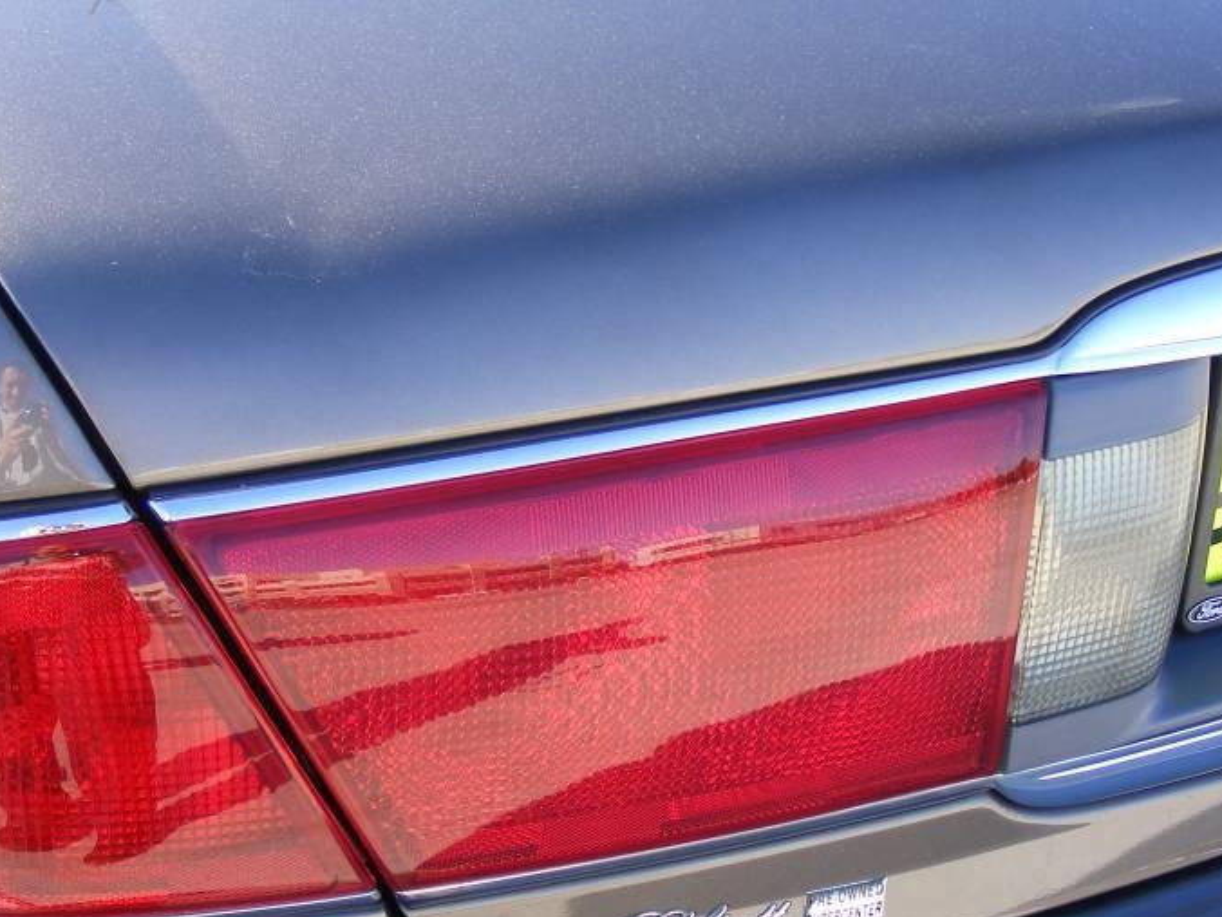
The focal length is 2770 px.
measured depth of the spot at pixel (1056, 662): 1.36 m
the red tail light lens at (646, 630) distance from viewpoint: 1.26 m
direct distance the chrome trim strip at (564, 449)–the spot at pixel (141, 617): 0.20 m
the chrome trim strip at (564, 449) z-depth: 1.22 m
